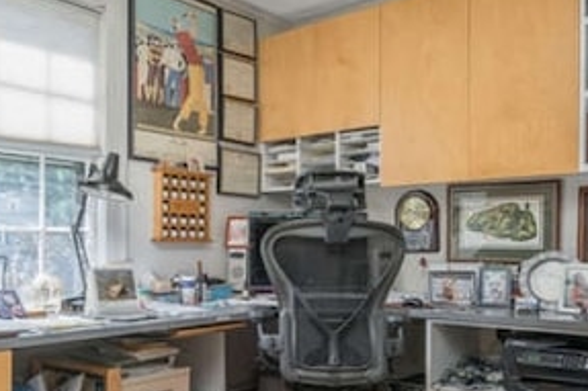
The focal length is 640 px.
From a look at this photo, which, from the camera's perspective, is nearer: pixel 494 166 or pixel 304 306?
pixel 304 306

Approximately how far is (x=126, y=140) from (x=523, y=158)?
1.94 metres

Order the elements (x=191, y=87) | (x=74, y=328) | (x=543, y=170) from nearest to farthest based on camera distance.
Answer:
(x=74, y=328), (x=543, y=170), (x=191, y=87)

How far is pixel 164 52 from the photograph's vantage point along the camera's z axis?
3565 mm

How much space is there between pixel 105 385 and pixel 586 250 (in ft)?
7.71

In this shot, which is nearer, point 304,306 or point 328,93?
point 304,306

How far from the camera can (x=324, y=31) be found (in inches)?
152

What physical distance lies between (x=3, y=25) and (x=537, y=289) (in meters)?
2.70

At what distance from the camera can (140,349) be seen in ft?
8.69

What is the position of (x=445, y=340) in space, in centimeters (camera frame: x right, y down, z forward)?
(73, 71, 311)

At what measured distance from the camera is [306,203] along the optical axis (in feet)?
10.2

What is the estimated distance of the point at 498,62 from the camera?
321 cm

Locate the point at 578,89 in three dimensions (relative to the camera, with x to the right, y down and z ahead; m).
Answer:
(1.21, -0.44, 2.98)

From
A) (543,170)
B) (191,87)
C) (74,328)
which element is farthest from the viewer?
(191,87)

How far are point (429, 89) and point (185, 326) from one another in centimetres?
174

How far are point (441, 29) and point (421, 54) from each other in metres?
0.15

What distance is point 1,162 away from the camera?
282cm

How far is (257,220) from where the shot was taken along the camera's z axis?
148 inches

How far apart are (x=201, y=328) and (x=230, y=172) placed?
4.52ft

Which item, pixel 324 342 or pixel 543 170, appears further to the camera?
pixel 543 170

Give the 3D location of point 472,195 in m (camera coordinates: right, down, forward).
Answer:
(0.95, 0.02, 3.61)

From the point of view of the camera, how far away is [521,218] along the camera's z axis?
3449 mm

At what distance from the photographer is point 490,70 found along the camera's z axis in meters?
3.23
